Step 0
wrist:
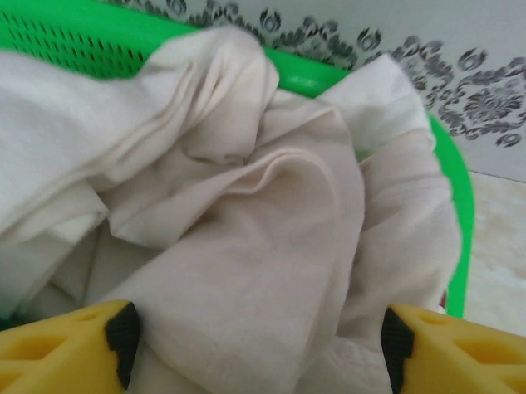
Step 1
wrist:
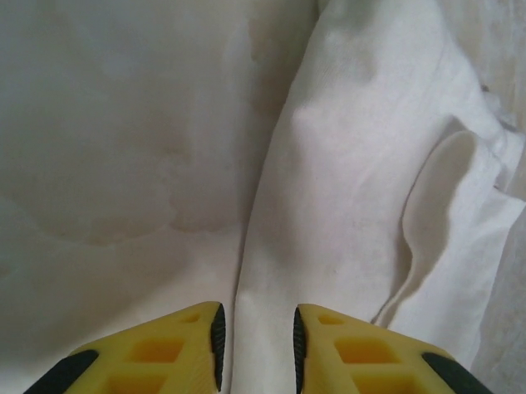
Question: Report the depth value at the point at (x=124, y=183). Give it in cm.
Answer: around 9 cm

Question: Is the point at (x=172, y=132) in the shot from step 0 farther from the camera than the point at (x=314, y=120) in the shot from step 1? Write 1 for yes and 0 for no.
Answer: 1

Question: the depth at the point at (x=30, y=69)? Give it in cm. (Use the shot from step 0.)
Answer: around 11 cm

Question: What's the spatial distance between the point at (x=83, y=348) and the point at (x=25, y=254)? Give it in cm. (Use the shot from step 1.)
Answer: around 3 cm

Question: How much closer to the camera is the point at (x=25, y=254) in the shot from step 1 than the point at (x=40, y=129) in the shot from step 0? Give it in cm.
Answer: 2 cm

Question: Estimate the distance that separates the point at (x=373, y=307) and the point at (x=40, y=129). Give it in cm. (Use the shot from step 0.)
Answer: around 13 cm

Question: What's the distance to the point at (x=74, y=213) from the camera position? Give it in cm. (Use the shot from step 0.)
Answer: around 11 cm

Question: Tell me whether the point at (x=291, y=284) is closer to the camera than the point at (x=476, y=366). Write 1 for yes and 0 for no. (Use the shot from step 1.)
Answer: 1

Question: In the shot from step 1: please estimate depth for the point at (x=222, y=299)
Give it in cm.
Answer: around 12 cm

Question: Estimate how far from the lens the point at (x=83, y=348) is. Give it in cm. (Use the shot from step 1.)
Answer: around 6 cm

